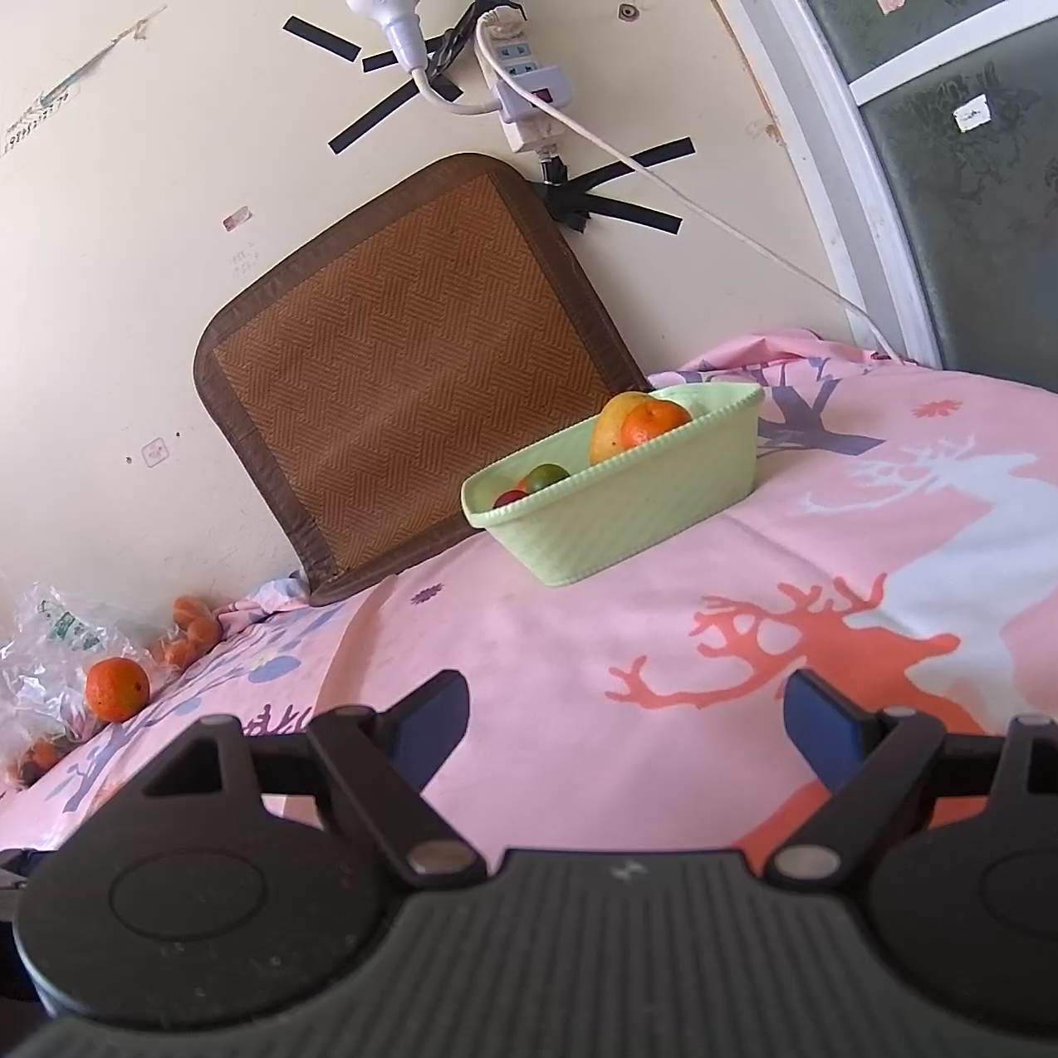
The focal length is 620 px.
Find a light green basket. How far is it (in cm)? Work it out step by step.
Position in the image: (626, 504)
Endpoints: (497, 539), (757, 419)
Apparent size = √((757 - 497)² + (539 - 419)²) = 286 px
True size ≈ 14.9 cm
Depth = focal length × true size / apparent size = 620 × 14.9 / 286 = 32.3 cm
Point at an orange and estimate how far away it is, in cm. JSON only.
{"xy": [119, 683], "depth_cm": 42.3}
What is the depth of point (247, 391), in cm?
53.0
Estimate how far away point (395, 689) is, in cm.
28.8
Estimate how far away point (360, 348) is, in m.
0.541
